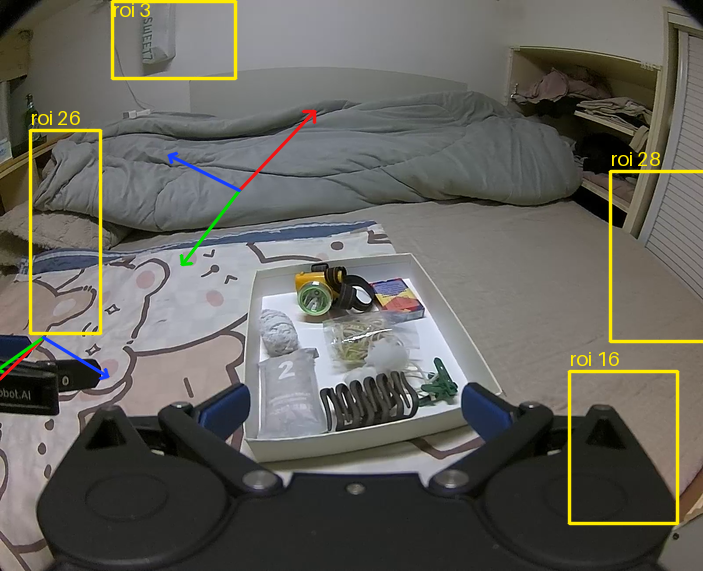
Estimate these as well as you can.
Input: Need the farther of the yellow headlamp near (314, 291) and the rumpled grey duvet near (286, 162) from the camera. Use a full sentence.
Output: Given the yellow headlamp near (314, 291) and the rumpled grey duvet near (286, 162), the farther one from the lens is the rumpled grey duvet.
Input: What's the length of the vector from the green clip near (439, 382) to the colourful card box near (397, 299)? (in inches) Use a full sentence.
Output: The 3D distance between the green clip near (439, 382) and the colourful card box near (397, 299) comes to 6.8 inches.
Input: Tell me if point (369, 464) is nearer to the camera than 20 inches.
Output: Yes
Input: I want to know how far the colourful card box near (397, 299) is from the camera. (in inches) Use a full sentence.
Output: From the lens, the colourful card box near (397, 299) is about 19.8 inches away.
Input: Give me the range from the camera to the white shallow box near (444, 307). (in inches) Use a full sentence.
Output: The white shallow box near (444, 307) appears at a camera distance of 17.8 inches.
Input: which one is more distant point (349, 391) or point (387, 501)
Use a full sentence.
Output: Of the pair point (349, 391) and point (387, 501), the one farther out is point (349, 391).
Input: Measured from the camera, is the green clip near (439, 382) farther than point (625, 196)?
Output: No
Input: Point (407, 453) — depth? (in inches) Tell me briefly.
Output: The distance between the lens and point (407, 453) is 12.7 inches.
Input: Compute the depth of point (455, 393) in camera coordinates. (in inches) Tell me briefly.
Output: Point (455, 393) has a depth from the camera of 14.3 inches.
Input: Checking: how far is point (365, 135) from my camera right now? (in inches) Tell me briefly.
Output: The range from the camera to point (365, 135) is 34.5 inches.
